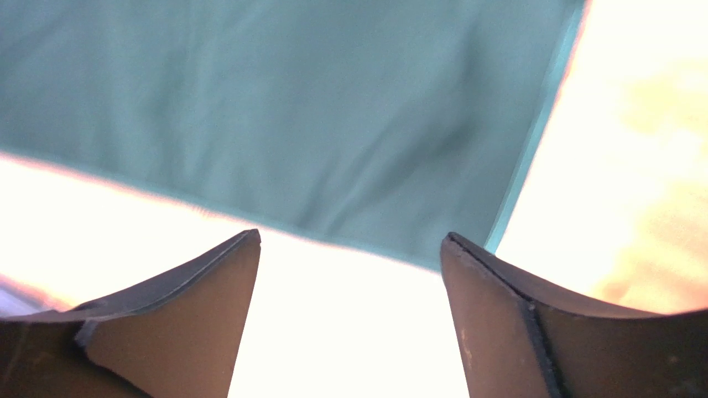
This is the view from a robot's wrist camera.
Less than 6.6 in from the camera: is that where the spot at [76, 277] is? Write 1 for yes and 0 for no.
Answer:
0
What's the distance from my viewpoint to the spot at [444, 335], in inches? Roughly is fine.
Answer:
Depth: 10 in.
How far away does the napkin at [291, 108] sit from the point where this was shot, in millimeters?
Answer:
It's roughly 241 mm from the lens.
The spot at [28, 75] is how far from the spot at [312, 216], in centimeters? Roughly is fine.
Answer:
It's about 26 cm.
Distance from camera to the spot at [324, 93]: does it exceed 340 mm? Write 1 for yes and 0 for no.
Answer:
0
